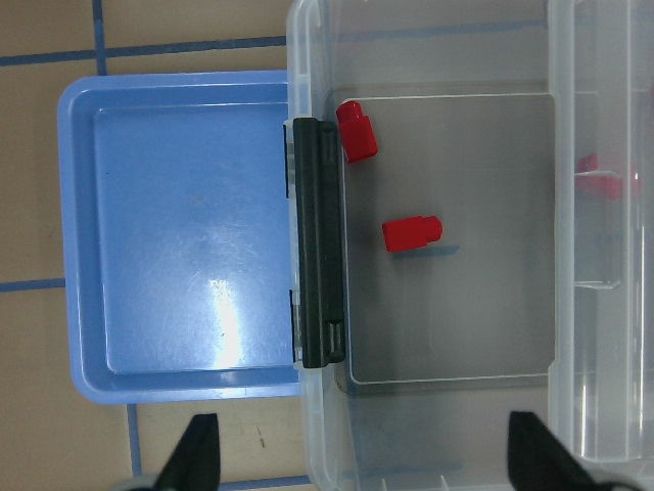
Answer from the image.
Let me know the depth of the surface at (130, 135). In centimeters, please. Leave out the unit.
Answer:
50.3
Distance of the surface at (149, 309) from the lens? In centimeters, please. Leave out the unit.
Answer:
50.6
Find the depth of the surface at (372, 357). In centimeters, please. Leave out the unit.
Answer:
51.4
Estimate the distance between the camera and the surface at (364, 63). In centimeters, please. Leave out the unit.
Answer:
50.8
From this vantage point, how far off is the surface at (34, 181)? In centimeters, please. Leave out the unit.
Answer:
50.4
